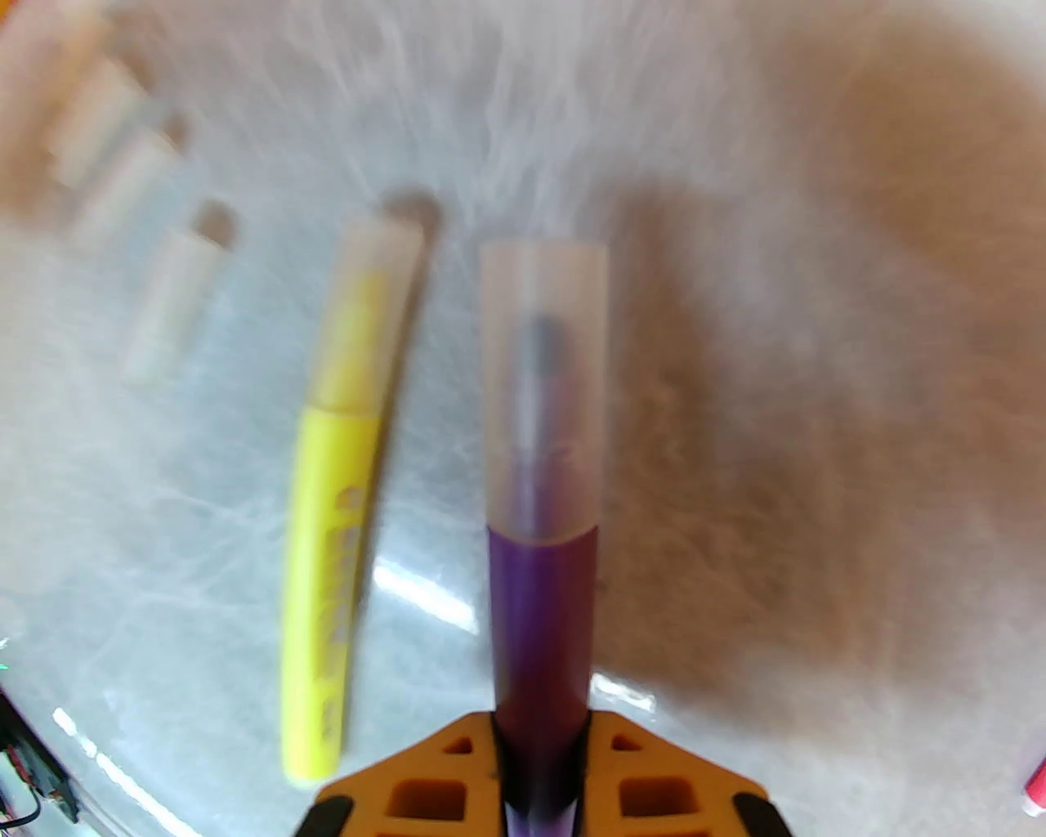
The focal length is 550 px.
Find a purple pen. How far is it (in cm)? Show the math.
Location: (520, 431)
Opposite edges: (489, 539), (596, 539)
Apparent size = 596 − 489 = 107 px
True size ≈ 1.4 cm
Depth = focal length × true size / apparent size = 550 × 1.4 / 107 = 7.2 cm
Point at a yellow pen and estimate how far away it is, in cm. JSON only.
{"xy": [368, 297], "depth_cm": 9.4}
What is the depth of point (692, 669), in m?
0.104
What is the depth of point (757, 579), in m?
0.099
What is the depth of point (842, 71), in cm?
7.8
